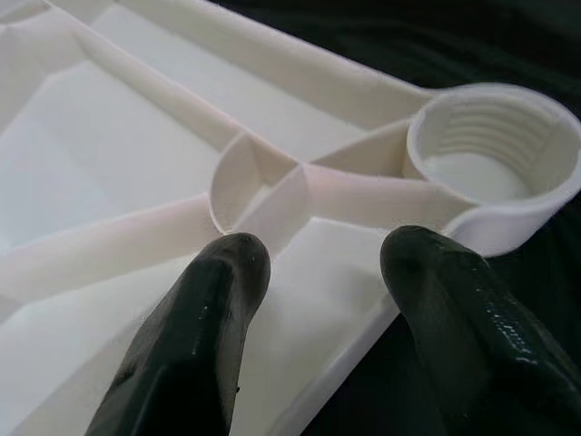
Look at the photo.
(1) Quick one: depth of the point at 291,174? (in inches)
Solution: 5.6 in
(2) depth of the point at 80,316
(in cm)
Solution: 14.6 cm
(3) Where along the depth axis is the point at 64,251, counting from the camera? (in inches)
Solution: 5.7 in
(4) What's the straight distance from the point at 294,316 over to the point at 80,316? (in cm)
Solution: 8.9 cm
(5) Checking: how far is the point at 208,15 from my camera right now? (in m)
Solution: 0.222 m
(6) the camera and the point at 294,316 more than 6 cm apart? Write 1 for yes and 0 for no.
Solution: 1
